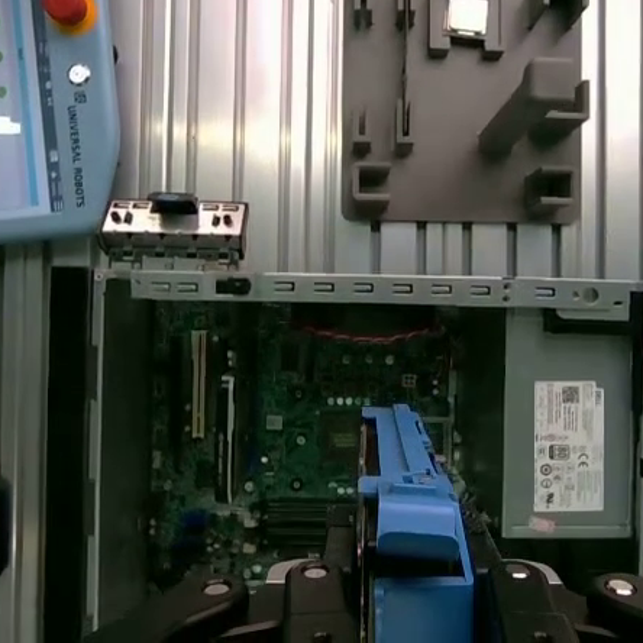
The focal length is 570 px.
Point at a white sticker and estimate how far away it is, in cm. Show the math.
Pixel: (566, 407)
Opposite edges: (568, 512), (570, 383)
Size in pixels = sqrt((570 - 568)^2 + (512 - 383)^2) = 129 px
Actual size: about 7.7 cm
Depth = focal length * actual size / size in pixels = 570 * 7.7 / 129 = 34.0 cm
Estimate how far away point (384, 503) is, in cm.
12.8
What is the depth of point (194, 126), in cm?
48.8
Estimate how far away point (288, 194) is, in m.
0.49
